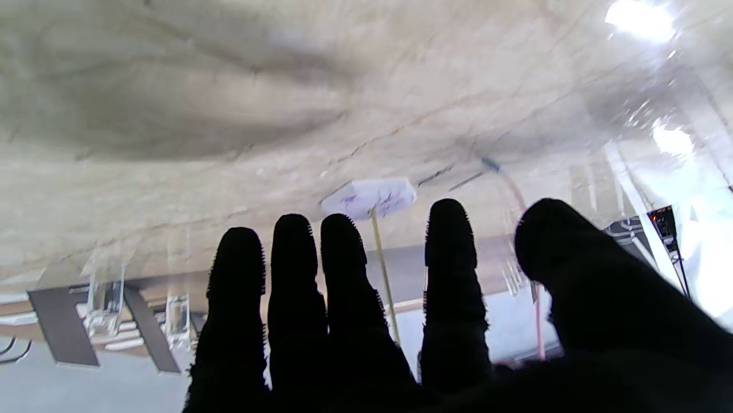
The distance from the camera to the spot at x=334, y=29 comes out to 13.1 centimetres.
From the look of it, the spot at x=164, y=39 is 12.1 centimetres from the camera.
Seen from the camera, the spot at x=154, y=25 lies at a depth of 11.5 centimetres.
